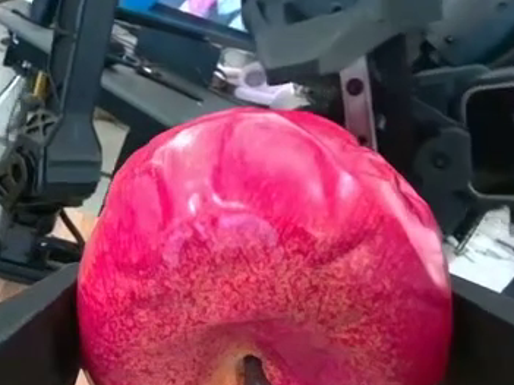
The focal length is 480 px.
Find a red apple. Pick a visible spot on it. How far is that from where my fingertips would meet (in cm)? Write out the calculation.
Where the fingertips would meet: at (256, 286), depth ≈ 11.0 cm
Red apple: at (264, 294), depth ≈ 7.6 cm
Ahead = object depth - fingertip depth = 7.6 - 11.0 = -3.4 cm
Right of the fingertips ≈ -0.2 cm
Down from the fingertips ≈ -0.4 cm
Total distance = √(ahead² + right² + down²) = √((-3.4)² + (-0.2)² + (-0.4)²) = 3.4 cm
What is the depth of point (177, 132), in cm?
8.7
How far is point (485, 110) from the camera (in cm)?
17.1
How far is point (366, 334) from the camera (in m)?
0.077
